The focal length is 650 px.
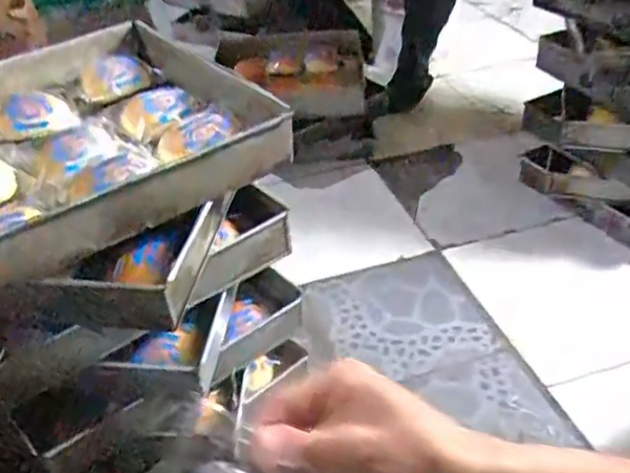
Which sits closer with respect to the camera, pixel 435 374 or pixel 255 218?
pixel 255 218

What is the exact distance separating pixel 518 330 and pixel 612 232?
0.293 m

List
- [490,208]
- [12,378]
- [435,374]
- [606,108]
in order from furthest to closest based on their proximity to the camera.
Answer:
[490,208] → [606,108] → [435,374] → [12,378]

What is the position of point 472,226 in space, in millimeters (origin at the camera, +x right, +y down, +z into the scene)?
(365, -23, 1536)

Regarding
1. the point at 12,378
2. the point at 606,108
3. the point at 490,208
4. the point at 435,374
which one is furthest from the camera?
the point at 490,208

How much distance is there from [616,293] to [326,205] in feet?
2.139

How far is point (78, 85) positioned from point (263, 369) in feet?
1.652

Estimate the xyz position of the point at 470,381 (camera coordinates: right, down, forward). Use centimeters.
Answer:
(26.8, 25.1, 113.0)

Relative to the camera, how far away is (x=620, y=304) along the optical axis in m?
1.405

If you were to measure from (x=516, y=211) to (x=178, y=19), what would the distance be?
5.813ft

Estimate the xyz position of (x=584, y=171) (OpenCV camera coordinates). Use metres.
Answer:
(0.542, -0.130, 1.350)

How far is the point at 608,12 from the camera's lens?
1.353 metres

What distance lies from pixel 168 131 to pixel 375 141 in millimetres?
1066

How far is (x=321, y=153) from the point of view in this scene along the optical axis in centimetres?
173.5

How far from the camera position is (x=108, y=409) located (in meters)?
0.824

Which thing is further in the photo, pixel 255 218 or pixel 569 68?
pixel 569 68

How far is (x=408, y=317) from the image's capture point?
1.247 m

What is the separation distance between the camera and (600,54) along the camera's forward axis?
1358mm

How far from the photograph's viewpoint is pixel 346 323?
1.243 meters

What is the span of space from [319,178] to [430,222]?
366 millimetres

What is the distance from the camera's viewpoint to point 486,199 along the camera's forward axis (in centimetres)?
150.4

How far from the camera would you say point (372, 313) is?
4.118 feet

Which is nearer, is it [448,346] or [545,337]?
[448,346]
